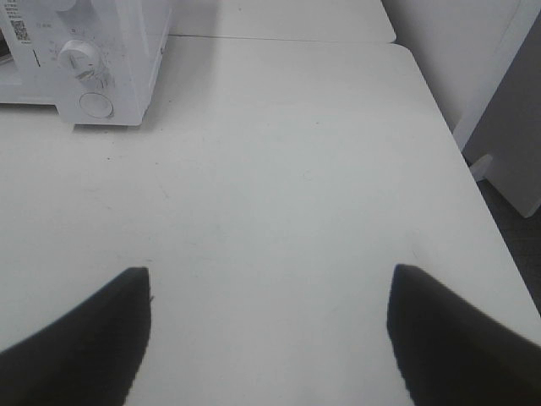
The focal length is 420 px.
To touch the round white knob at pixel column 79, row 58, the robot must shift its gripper 18 centimeters to the left, 4 centimeters up and 35 centimeters forward.
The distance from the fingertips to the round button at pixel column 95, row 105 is 44 centimeters.
